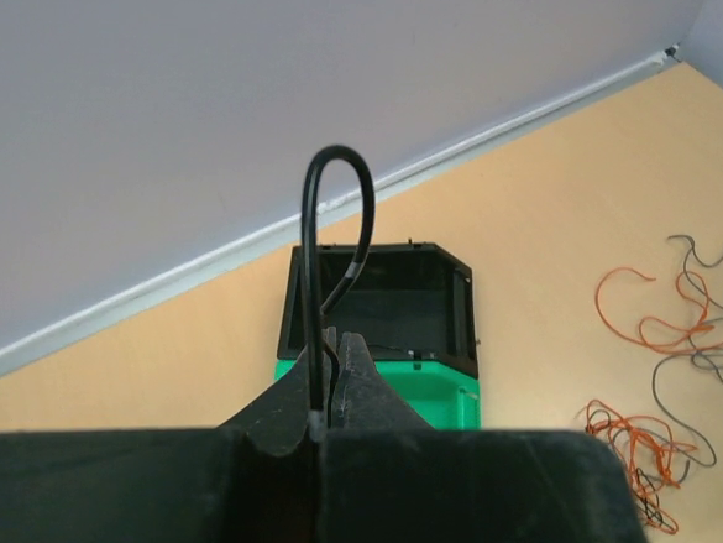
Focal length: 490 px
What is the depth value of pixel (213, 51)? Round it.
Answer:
I'd say 40 centimeters.
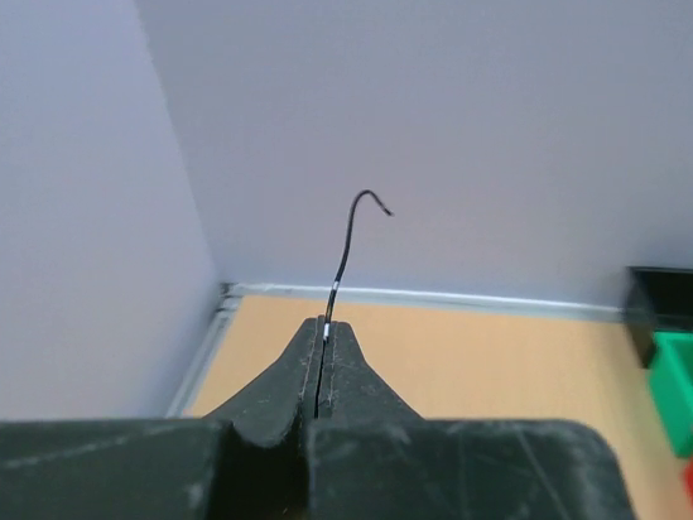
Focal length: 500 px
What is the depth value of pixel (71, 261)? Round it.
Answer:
I'd say 47 centimeters.
